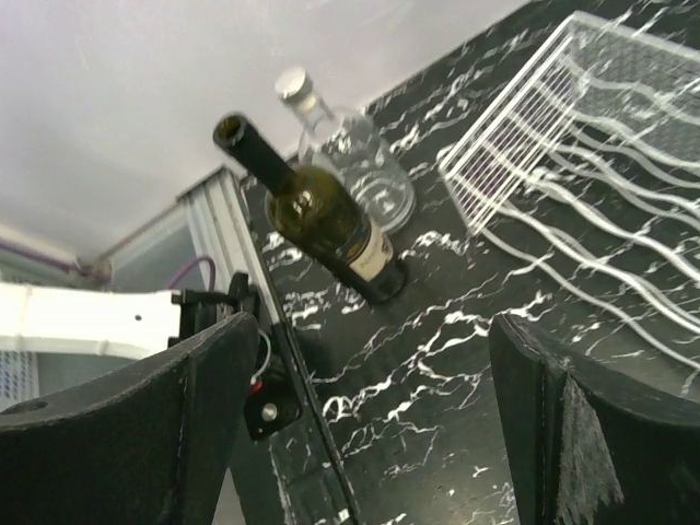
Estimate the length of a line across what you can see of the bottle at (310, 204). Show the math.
Physical size ≈ 6.9 cm
Endpoints: (280, 234), (336, 179)
Size in pixels = sqrt((336 - 280)^2 + (234 - 179)^2) = 78 px
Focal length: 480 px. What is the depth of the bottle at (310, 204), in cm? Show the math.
Depth = focal length * physical size / size in pixels = 480 * 6.9 / 78 = 42.5 cm
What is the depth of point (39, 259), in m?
0.683
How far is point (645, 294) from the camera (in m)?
0.474
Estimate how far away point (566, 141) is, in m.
0.570
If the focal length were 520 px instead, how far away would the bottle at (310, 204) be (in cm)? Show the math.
Depth = focal length * physical size / size in pixels = 520 * 6.9 / 78 = 46.0 cm
